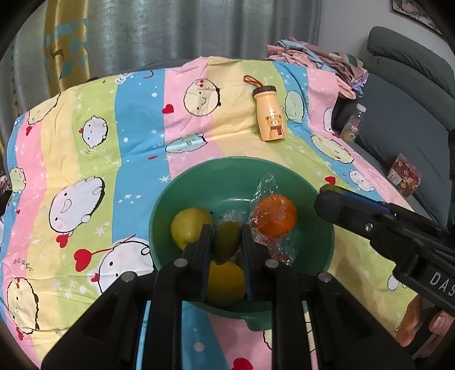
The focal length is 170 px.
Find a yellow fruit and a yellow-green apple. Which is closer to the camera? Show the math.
Yellow fruit: at (226, 283), depth: about 15.7 cm
Yellow-green apple: at (189, 226), depth: about 19.7 cm
Depths: 15.7 < 19.7
Closer: yellow fruit
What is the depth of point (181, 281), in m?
0.070
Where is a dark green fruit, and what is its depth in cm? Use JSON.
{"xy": [226, 242], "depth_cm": 10.8}
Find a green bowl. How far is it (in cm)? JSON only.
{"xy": [182, 195], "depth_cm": 22.5}
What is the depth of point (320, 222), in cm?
19.0
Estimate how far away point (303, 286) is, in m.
0.066
